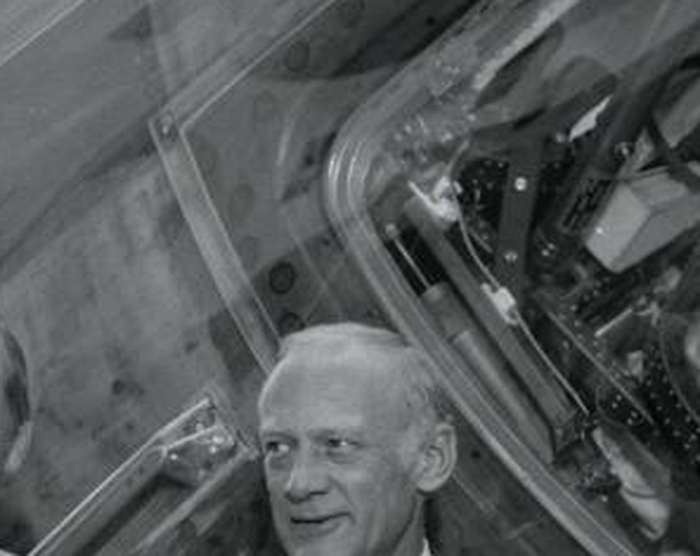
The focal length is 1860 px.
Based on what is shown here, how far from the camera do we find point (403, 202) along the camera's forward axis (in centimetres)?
199

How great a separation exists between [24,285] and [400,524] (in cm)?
54

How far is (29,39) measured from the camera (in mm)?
2096

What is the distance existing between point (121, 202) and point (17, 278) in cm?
15

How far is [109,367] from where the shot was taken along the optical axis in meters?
2.02

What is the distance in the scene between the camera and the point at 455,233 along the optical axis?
1.98 meters

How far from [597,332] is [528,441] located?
0.44ft

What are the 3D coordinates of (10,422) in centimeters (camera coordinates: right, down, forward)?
(-34, 14, 185)

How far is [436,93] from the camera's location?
1995 millimetres

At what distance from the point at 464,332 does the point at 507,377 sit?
0.07 metres

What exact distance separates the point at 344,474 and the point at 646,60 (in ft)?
1.82

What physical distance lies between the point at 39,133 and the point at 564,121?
0.58 metres

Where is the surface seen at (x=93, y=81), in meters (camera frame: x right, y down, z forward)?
(-0.28, -0.21, 2.05)

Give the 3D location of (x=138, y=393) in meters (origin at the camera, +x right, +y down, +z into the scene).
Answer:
(-0.23, 0.12, 2.00)

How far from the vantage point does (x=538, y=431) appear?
1946 millimetres

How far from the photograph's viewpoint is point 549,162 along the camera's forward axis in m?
1.99

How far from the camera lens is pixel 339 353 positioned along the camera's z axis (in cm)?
180

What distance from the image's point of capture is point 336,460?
5.80ft
